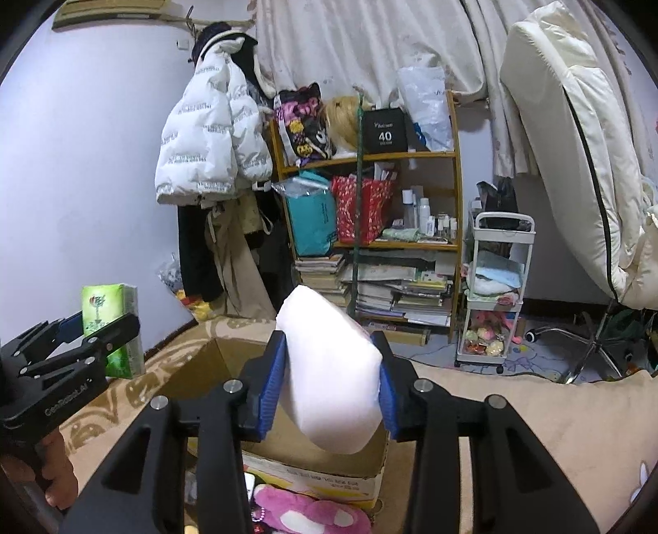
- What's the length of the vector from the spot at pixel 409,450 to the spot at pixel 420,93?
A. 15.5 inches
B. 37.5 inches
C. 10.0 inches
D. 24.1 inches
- B
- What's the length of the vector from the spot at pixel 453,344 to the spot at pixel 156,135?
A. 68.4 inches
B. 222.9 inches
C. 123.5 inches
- A
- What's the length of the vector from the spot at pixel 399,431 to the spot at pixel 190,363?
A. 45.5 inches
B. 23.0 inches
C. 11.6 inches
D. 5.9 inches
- C
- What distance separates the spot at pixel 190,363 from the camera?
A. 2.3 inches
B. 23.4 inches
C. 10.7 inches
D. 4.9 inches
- C
